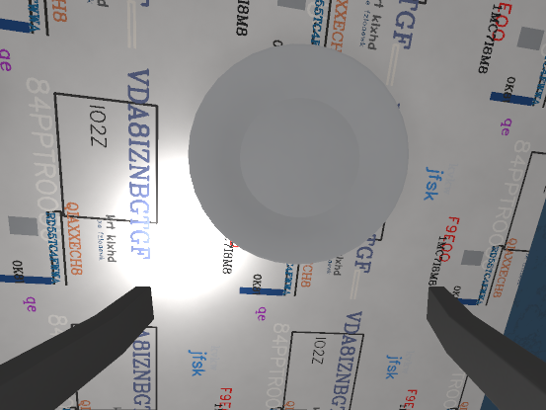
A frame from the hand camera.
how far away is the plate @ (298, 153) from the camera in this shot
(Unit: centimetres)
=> Its depth is about 38.3 cm.
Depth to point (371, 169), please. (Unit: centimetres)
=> Roughly 38.2 cm from the viewpoint.
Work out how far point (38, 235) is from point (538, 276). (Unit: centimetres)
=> Approximately 177.9 cm.
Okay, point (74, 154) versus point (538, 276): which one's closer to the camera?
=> Closer: point (74, 154)
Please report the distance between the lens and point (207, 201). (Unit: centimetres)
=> Close to 38.0 cm.
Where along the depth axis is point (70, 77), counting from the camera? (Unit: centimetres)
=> Looks like 37.0 cm.
